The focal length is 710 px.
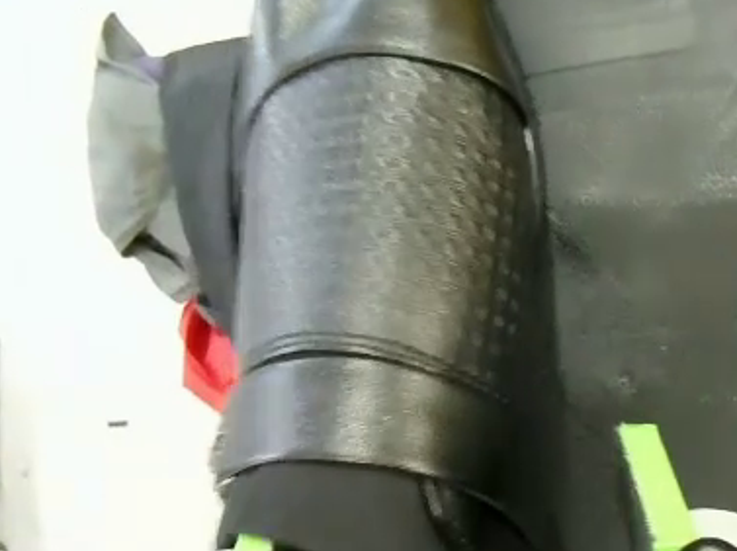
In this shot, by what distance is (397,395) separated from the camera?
0.137 metres

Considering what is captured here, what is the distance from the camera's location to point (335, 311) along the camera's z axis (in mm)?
145

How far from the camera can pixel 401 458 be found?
132 millimetres

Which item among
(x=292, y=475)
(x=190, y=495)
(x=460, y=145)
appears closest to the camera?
(x=292, y=475)

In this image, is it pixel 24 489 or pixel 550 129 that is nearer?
pixel 550 129

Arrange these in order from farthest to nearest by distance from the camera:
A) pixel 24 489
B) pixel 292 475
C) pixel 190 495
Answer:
pixel 24 489 > pixel 190 495 > pixel 292 475

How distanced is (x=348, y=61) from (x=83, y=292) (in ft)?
6.250

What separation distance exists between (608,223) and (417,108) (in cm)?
6.4

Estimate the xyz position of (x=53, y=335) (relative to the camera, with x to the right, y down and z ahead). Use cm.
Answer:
(-92.7, 17.3, 194.8)

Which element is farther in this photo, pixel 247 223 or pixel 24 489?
pixel 24 489

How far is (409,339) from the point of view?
0.142 meters

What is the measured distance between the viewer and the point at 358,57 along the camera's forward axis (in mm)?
166

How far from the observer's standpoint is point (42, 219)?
2052 mm

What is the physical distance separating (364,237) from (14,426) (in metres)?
2.227

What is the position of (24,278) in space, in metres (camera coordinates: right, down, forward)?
(-1.087, 0.010, 2.065)

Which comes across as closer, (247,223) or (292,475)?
(292,475)

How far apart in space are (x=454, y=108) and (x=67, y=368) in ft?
6.460

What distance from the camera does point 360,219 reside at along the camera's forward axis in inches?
5.98

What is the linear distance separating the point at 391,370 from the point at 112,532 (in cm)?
185.5

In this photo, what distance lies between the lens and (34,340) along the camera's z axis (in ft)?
6.554

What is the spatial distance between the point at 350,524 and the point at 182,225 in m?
0.590

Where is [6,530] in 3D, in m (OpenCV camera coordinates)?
(-1.197, 0.817, 2.013)

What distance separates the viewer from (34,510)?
1.931 metres
